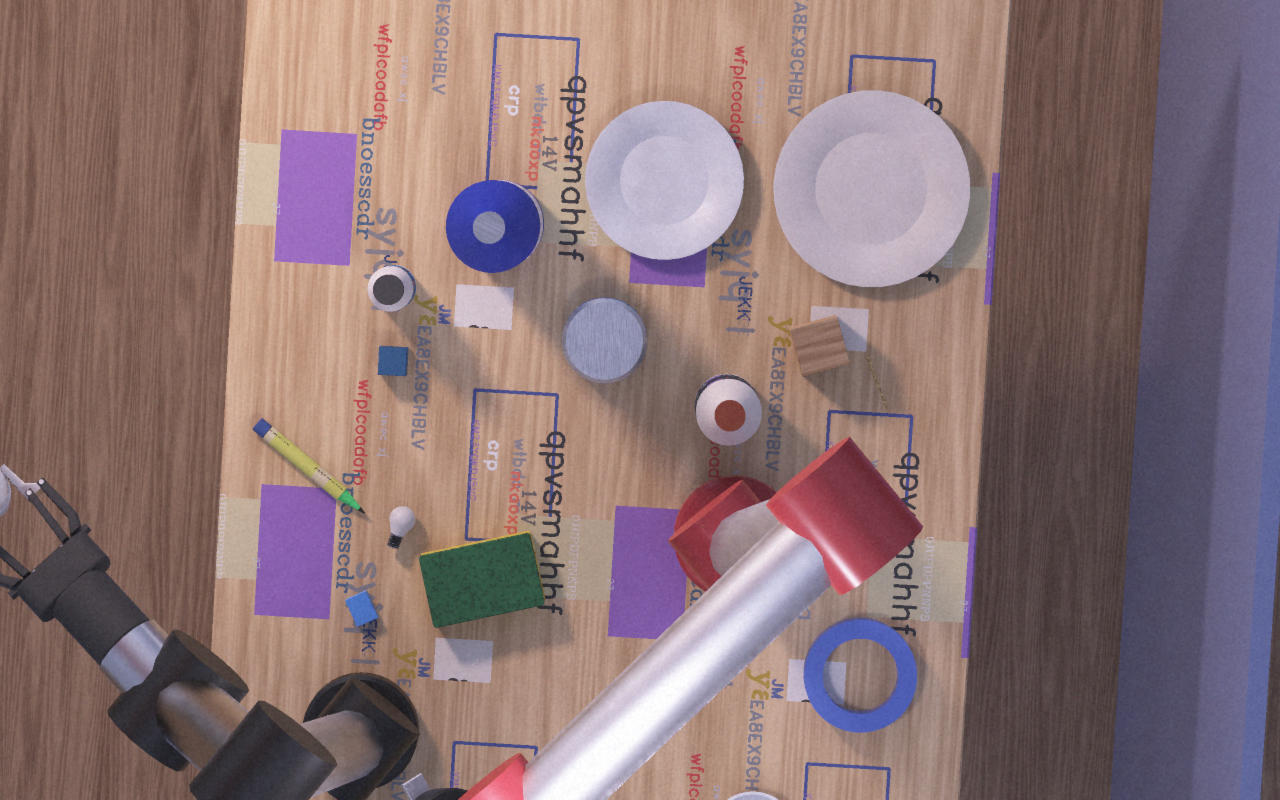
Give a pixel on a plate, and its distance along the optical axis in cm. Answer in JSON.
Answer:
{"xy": [664, 180], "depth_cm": 432.8}

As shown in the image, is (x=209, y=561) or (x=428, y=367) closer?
(x=428, y=367)

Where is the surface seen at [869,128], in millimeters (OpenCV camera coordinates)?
(229, -271, 4323)

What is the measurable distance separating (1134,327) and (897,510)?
5.262 feet

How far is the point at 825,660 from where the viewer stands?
4333 millimetres

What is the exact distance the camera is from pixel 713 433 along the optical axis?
4.20 metres

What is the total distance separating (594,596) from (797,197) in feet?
1.48

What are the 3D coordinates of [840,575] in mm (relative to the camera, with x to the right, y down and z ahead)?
(172, 151, 3714)

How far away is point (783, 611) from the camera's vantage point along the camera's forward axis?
12.260ft

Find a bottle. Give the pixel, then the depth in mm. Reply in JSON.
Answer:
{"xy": [494, 225], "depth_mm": 4024}

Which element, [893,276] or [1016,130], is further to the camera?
[1016,130]

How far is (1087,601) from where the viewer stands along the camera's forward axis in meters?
5.28

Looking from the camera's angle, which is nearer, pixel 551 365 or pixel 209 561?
pixel 551 365

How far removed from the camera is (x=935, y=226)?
4.32 meters

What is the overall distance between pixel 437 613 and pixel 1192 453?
0.91 metres

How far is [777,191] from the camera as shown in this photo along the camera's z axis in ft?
14.16

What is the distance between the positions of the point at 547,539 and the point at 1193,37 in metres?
1.08

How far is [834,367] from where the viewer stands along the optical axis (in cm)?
429.3

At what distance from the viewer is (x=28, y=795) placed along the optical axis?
208.45 inches
